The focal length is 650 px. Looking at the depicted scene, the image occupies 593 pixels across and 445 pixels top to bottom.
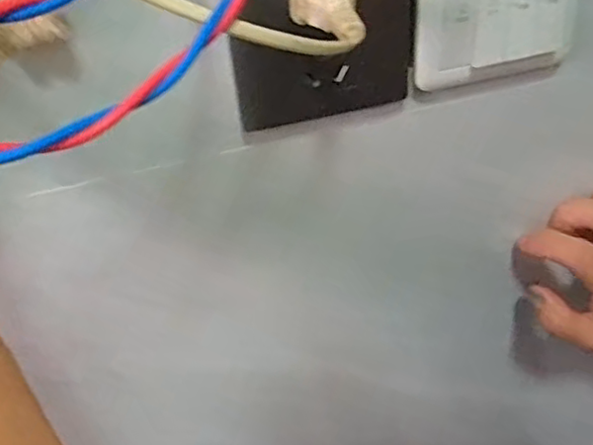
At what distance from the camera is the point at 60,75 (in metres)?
0.28

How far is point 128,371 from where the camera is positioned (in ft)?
1.36

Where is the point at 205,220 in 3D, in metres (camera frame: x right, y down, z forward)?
(-0.049, -0.002, 0.353)

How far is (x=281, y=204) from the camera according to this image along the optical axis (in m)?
0.36

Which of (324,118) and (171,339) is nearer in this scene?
(324,118)

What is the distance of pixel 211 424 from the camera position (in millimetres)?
472

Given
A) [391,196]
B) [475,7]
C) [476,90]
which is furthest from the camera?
[391,196]

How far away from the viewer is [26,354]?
1.239ft

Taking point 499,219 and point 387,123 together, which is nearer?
point 387,123

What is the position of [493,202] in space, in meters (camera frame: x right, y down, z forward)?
(0.122, -0.013, 0.403)

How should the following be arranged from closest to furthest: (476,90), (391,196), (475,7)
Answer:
(475,7) → (476,90) → (391,196)

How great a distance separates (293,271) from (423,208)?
0.09 m

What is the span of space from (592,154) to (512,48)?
11.4 cm

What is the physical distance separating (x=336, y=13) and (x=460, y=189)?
0.568ft

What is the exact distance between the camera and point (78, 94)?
0.29m

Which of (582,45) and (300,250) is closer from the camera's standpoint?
(582,45)

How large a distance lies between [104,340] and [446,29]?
260 millimetres

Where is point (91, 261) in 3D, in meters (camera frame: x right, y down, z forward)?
(-0.108, 0.020, 0.347)

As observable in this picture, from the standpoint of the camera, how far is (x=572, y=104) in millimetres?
365

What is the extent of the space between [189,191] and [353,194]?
3.66 inches

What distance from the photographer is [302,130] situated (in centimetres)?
32.5

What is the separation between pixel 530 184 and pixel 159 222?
22.2cm

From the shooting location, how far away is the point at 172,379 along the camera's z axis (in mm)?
432
